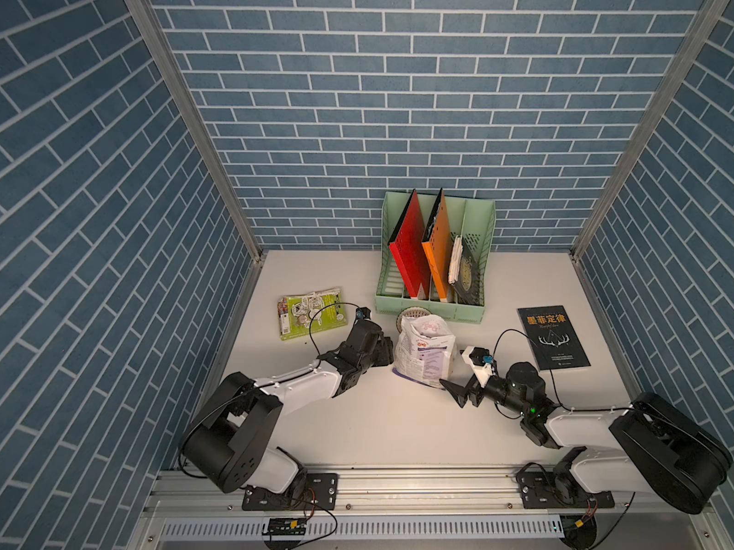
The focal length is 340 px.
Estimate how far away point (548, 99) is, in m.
0.86
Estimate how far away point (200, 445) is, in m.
0.44
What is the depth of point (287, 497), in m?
0.66
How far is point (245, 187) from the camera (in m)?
1.06
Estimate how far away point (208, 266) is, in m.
0.97
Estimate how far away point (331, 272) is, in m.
1.17
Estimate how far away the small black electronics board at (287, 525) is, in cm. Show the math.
True span ≈ 8.0 cm
Edges: (269, 525), (305, 525)
Apparent span = 305 − 269 = 36 px
Depth = focal length × true span ÷ apparent span = 340 × 8.0 ÷ 36 = 75.6 cm
